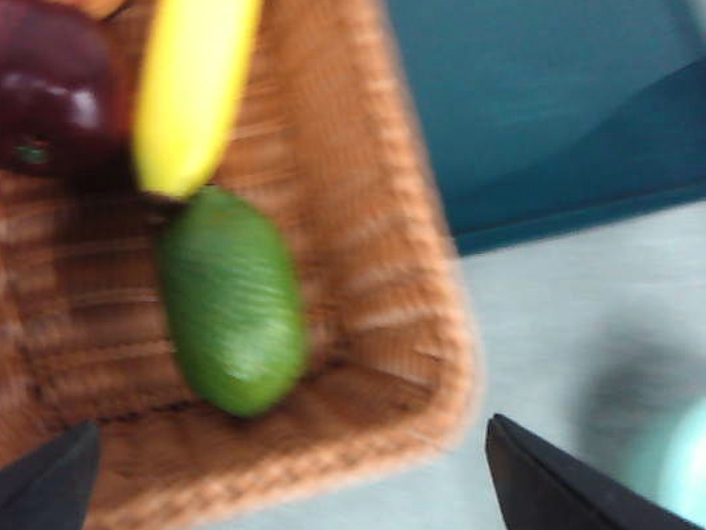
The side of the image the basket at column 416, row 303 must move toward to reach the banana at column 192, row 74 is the left.
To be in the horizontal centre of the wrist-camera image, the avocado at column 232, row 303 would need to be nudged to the right.
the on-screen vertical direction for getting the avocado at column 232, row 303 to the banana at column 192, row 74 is up
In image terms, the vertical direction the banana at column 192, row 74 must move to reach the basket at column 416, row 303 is down.
